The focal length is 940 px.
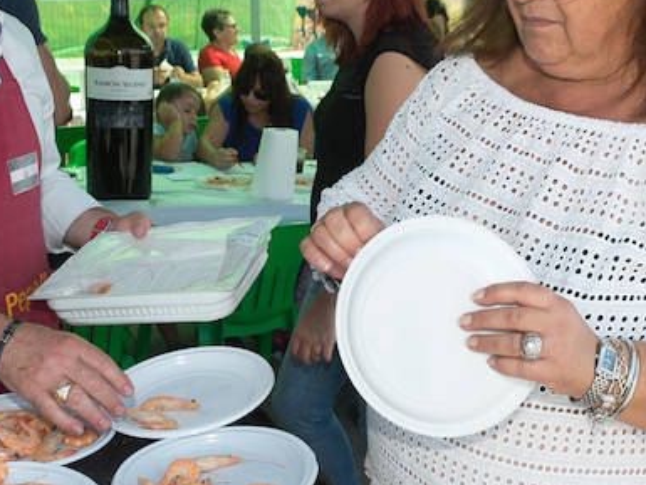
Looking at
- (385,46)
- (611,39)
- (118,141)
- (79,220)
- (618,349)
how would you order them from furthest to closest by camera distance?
(118,141)
(385,46)
(79,220)
(611,39)
(618,349)

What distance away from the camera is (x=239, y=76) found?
18.4 ft

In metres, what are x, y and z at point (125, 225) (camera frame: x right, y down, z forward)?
(-0.45, -0.04, 2.16)

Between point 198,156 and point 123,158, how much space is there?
59.2 inches

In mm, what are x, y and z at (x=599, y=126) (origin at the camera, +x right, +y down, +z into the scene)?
(448, -187, 1516)

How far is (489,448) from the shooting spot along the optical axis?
150cm

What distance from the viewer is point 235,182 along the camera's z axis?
4.69 metres

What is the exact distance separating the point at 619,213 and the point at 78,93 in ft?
31.2

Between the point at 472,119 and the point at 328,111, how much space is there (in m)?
1.35

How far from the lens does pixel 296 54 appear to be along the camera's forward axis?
37.8ft

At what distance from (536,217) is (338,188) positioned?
0.52 metres

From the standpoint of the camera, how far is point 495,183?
5.19ft

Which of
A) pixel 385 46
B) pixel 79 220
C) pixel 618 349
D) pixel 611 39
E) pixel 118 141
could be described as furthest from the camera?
pixel 118 141

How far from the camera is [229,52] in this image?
344 inches

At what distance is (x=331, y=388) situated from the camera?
3.12 meters

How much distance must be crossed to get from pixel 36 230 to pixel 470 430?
1.21m

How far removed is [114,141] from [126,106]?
29 centimetres

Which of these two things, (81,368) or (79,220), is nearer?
(81,368)

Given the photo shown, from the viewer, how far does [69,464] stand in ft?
4.82

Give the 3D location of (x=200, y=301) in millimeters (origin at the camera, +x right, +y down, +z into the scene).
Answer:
(-226, 109, 1739)

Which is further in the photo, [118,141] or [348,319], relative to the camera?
[118,141]

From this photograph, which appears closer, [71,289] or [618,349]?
[618,349]

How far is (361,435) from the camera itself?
4303 mm
